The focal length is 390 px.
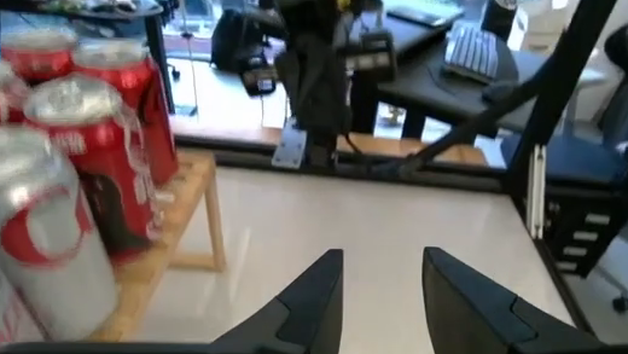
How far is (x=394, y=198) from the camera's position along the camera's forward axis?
675 mm

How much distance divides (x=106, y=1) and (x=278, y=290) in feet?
6.442

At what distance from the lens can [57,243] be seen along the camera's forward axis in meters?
0.208

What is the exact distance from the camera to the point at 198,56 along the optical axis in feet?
10.775

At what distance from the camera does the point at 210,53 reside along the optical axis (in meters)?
3.267

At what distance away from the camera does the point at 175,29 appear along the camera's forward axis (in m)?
3.083

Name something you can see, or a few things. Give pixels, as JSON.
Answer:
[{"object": "cans", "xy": [86, 168]}]

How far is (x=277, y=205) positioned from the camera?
641 mm

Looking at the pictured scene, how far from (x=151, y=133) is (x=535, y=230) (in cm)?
58.8

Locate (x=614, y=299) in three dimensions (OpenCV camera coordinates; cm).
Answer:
(128.5, 52.1, 154.5)

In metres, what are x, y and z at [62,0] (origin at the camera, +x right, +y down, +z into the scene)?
(-1.140, -0.798, 1.893)

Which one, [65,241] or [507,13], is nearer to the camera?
[65,241]

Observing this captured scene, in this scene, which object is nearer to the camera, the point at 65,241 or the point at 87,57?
the point at 65,241

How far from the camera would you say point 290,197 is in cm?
66.1

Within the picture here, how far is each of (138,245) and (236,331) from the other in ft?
0.882

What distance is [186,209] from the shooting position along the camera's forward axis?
1.197 feet

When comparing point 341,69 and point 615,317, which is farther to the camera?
point 615,317

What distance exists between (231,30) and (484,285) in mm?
3311
